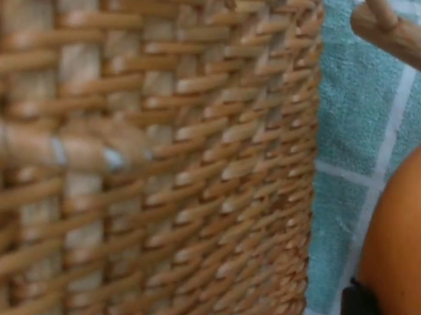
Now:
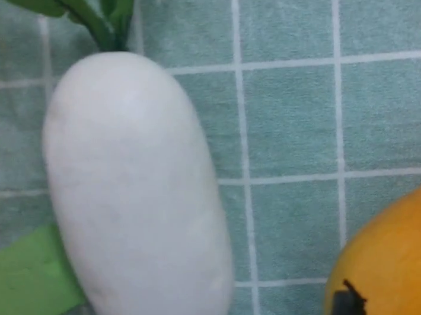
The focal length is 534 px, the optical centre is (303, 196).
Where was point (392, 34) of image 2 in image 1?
out of view
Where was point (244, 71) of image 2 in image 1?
out of view
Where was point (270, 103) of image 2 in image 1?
out of view
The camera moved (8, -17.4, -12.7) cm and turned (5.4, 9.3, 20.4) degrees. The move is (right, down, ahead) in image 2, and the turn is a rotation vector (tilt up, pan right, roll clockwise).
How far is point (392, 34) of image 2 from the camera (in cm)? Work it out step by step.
Same point in image 1: out of view, so can't triangulate
Estimated depth ≈ 21.5 cm
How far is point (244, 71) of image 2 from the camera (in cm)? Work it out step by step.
Same point in image 1: out of view, so can't triangulate
Estimated depth ≈ 22.2 cm
